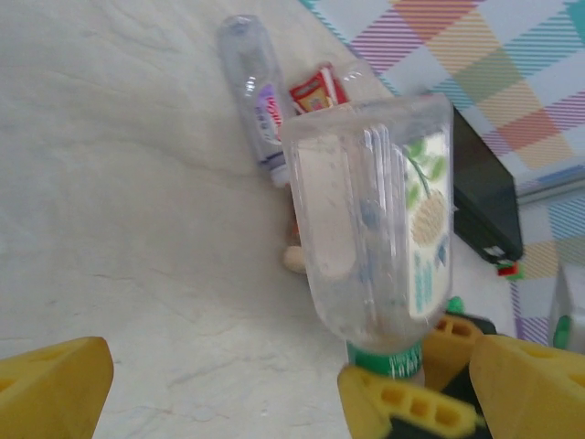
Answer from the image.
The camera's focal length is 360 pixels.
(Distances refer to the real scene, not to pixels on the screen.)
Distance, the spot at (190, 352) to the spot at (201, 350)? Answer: 1.0 cm.
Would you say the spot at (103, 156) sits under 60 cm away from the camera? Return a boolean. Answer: True
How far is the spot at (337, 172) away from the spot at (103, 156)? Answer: 22.3 cm.
